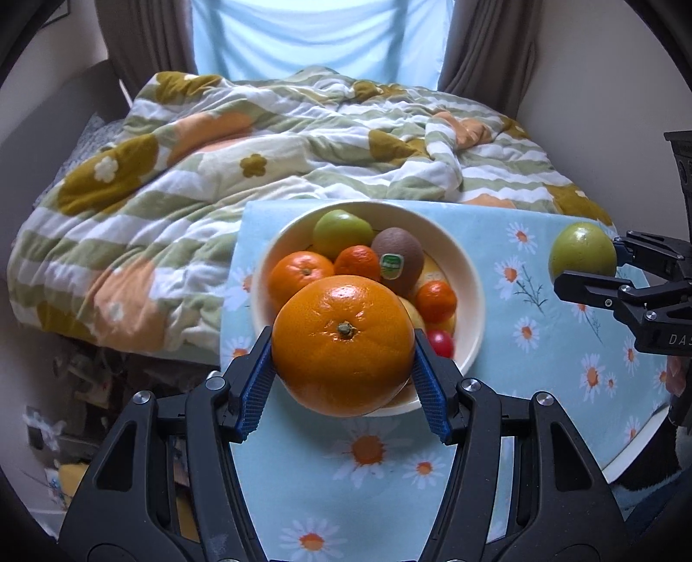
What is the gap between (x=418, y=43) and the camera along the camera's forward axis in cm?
101.0

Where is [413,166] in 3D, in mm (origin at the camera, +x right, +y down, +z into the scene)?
(155, -220, 558)

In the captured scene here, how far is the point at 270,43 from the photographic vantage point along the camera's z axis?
0.959 meters

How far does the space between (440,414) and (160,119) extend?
98.8 centimetres

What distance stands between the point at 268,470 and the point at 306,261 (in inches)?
6.82

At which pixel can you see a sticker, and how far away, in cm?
(400, 257), 21.0 cm

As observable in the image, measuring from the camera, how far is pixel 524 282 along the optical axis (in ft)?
0.871

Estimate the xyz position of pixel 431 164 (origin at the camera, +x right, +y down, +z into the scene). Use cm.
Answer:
(19.4, -22.0, 54.1)

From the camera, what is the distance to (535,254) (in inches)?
11.43

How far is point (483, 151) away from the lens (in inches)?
29.92

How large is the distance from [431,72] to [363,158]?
1.056 meters

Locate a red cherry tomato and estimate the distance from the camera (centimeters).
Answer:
(441, 344), 18.7 centimeters

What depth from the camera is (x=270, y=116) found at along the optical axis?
701 mm

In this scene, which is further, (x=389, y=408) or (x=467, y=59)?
(x=467, y=59)

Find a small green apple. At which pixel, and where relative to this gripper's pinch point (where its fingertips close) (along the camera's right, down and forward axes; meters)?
(342, 231), offset (-0.001, -0.062, 0.091)

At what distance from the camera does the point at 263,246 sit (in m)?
0.272

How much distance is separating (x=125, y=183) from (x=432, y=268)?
0.749 meters

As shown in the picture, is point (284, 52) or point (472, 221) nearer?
point (472, 221)

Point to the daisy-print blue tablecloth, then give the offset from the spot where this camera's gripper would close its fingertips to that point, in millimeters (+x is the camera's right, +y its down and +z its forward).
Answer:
(544,360), offset (216, 69, 82)

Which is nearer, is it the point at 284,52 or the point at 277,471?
the point at 277,471

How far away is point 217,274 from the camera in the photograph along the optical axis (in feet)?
1.410
